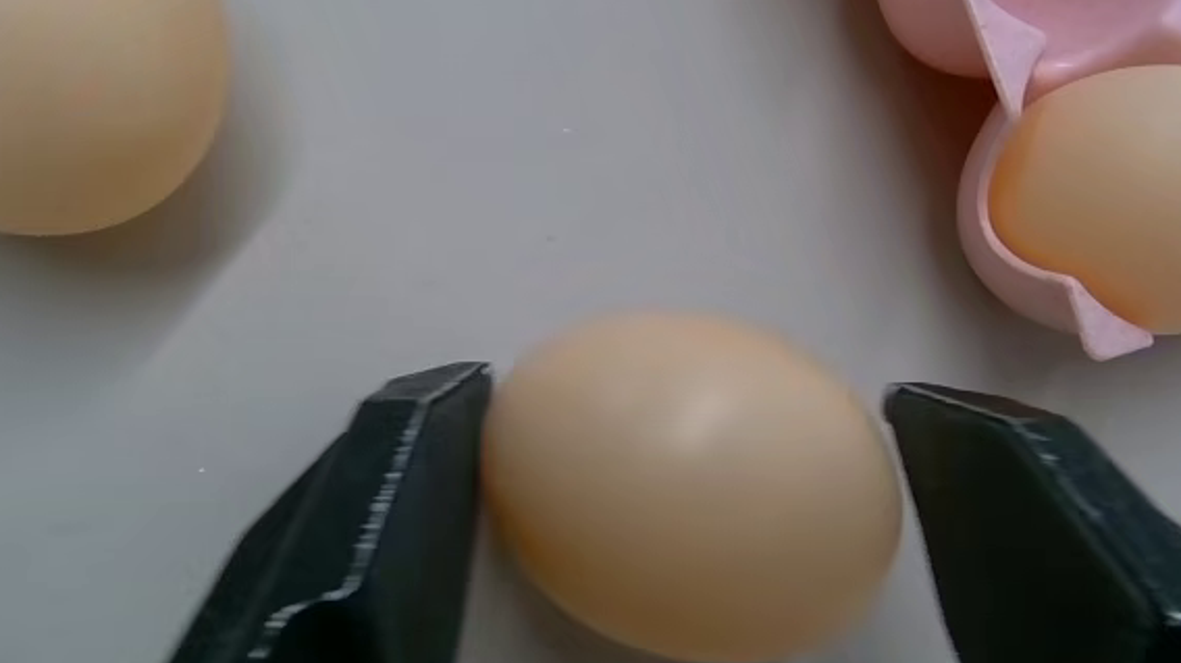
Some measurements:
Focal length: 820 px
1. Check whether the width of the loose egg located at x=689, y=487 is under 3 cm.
No.
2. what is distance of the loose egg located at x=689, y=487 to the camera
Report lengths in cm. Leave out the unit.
7.8
